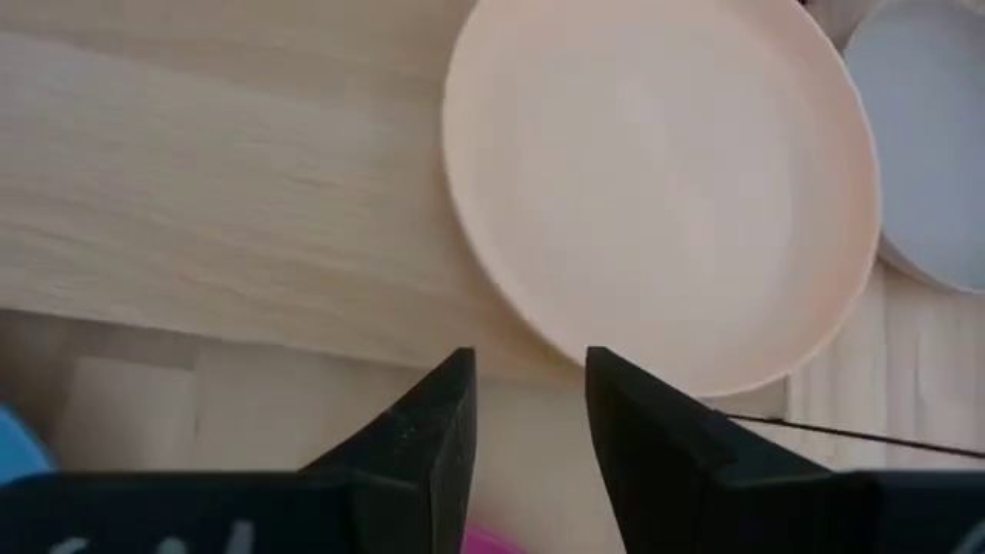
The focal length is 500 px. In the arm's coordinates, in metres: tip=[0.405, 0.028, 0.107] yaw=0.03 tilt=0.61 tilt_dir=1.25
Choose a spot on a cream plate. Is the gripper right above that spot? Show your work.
Cream plate: pixel (662, 185)
Going straight down, the gripper lands at: (473, 371)
Error right in the image ≈ 0.074 m
Error up in the image ≈ 0.074 m
Image right, in the arm's axes = (cos(yaw), sin(yaw)) = (cos(0.03), sin(0.03)) = (1.000, 0.030)
Image up, in the arm's axes = (-sin(yaw), cos(yaw)) = (-0.030, 1.000)
Move = error right × image right + error up × image up = 0.074 × (1.000, 0.030) + 0.074 × (-0.030, 1.000) = (0.072, 0.076) m
New position = tip + move = (0.405, 0.028) + (0.072, 0.076) = (0.477, 0.104) m
Distance to move = √(0.072² + 0.076²) = 0.105 m
Lined up (within 0.02 m)? 0.105 ≥ 0.02, so no
